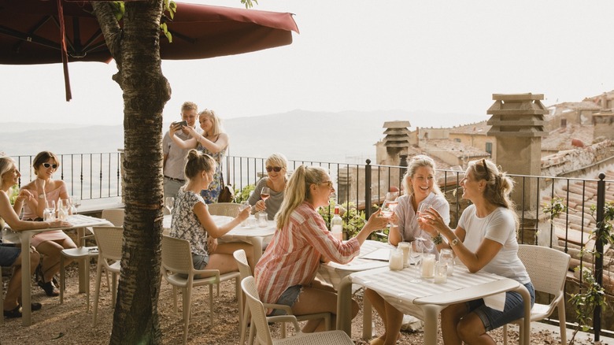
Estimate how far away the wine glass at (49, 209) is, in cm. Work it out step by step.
Opposite edges: (46, 200), (46, 221)
Actual span ≈ 17.7 cm
Span in the image = 221 − 200 = 21 px
Focal length ≈ 570 px
Depth = focal length × actual span ÷ span in the image = 570 × 17.7 ÷ 21 = 480.4 cm
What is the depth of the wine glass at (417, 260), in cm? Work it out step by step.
Opposite edges: (421, 237), (417, 278)
Actual span ≈ 23.0 cm
Span in the image = √((421 − 417)² + (278 − 237)²) = 41 px
Depth = focal length × actual span ÷ span in the image = 570 × 23.0 ÷ 41 = 319.8 cm
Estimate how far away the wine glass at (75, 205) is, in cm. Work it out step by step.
Opposite edges: (75, 195), (75, 213)
Actual span ≈ 16.0 cm
Span in the image = 213 − 195 = 18 px
Depth = focal length × actual span ÷ span in the image = 570 × 16.0 ÷ 18 = 506.7 cm
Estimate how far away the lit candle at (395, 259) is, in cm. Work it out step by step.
Opposite edges: (396, 248), (396, 270)
Actual span ≈ 12.3 cm
Span in the image = 270 − 248 = 22 px
Depth = focal length × actual span ÷ span in the image = 570 × 12.3 ÷ 22 = 318.7 cm
